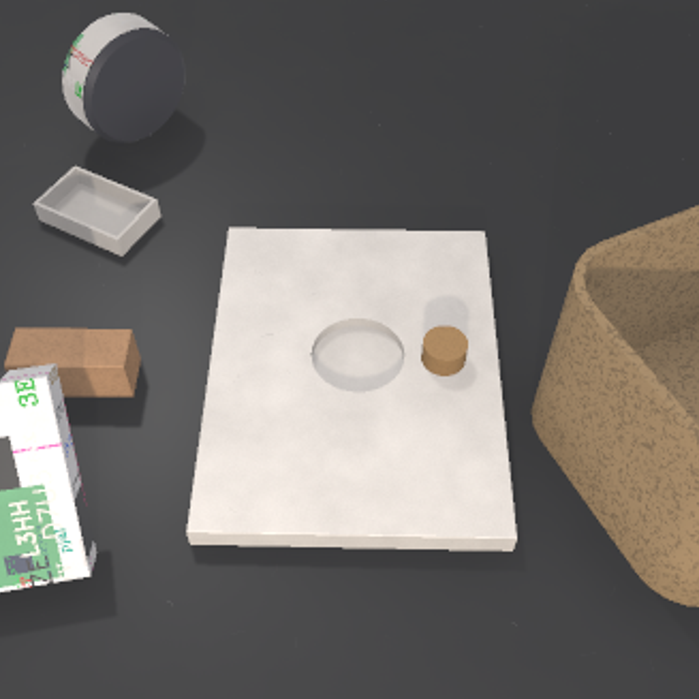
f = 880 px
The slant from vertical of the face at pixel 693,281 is 0°.
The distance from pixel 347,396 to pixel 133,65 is 11.3 inches.
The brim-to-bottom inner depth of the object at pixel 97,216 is 0.5 inches.
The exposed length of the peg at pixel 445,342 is 0.6 inches.
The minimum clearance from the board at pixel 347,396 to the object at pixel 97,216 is 2.2 inches.
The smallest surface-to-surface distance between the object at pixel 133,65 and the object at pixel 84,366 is 7.0 inches.
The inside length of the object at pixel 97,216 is 2.6 inches.
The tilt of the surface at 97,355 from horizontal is 2°.
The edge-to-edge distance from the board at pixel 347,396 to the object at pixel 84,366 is 1.8 inches.
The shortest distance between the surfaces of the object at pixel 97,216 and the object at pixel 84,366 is 3.4 inches.
